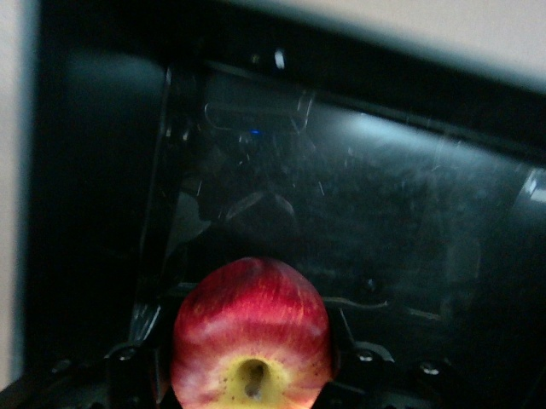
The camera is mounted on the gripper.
Prompt: Taking 4.2 inches as the threshold, is the spot at (466, 219) beyond it from the camera?
Response: yes

Prompt: Can you measure the spot at (61, 66) to the spot at (114, 214), in inches? Tell me briefly.
Response: I get 3.1 inches.

Prompt: how about the small round red apple at (252, 336), is it farther than 10 inches from the camera
Response: no

Prompt: how far away is the small round red apple at (252, 336) from the spot at (329, 211)
(Unit: inches) Tell me briefly.
Response: Estimated: 4.1 inches.

Prompt: Camera distance of the spot at (61, 66), in inches? Tell me briefly.
Response: The camera is 3.9 inches from the spot at (61, 66).

Prompt: Of the spot at (470, 355) and the spot at (114, 214), is the latter farther from the camera?
Response: no

